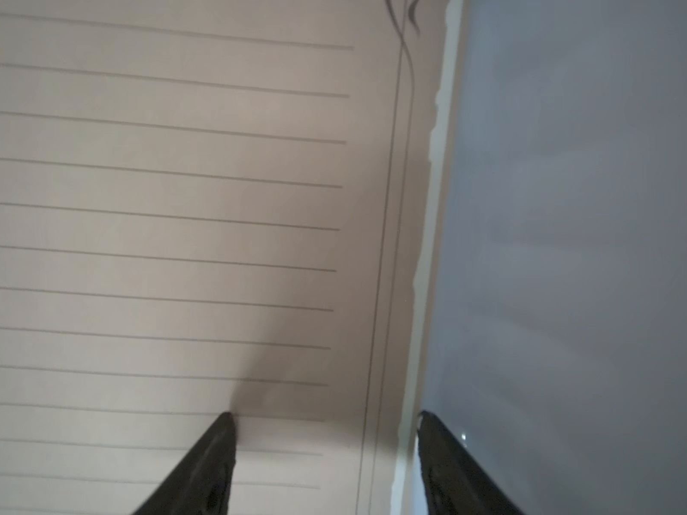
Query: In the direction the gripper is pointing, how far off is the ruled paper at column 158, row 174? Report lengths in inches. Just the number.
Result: 0.9
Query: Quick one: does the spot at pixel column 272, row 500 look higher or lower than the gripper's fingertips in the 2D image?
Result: lower
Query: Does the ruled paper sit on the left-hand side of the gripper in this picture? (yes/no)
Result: yes
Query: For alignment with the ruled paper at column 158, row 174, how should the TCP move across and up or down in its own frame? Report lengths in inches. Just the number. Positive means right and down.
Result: -1.9, -2.8
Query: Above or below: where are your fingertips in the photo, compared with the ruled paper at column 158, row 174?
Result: below
